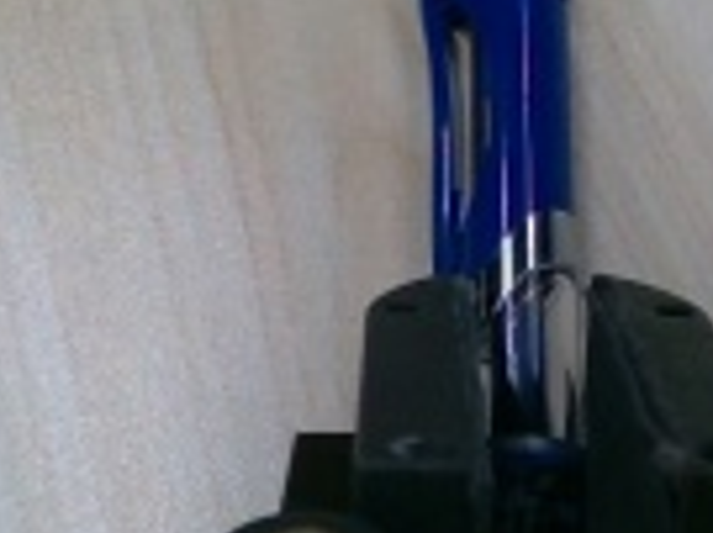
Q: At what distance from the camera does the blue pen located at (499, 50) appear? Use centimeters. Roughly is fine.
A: 10 cm or so.
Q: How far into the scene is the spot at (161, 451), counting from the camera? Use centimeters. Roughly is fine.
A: About 12 cm from the camera.
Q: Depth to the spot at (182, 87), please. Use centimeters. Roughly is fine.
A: That's 13 cm.
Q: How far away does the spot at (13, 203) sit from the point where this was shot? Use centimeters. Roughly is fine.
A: The depth is 13 cm.
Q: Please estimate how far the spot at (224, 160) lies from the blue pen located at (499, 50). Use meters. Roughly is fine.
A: Around 0.04 m, point to point.
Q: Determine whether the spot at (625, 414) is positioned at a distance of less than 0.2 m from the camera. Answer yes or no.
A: yes
